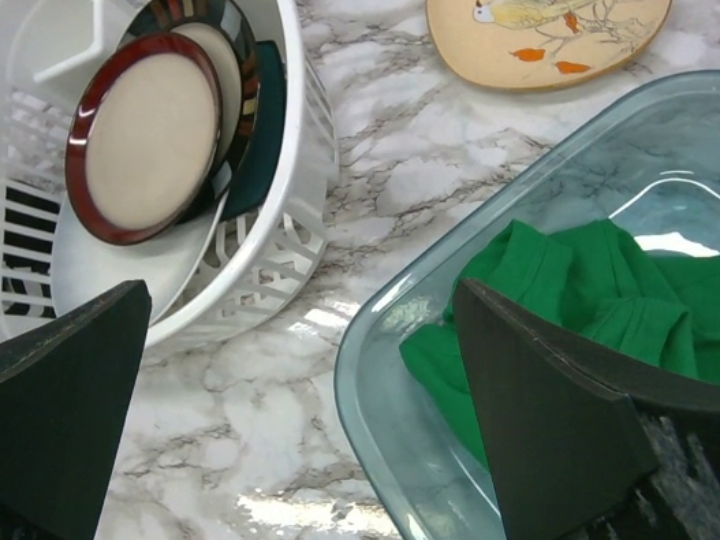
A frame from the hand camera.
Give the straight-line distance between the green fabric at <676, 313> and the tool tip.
0.263 m
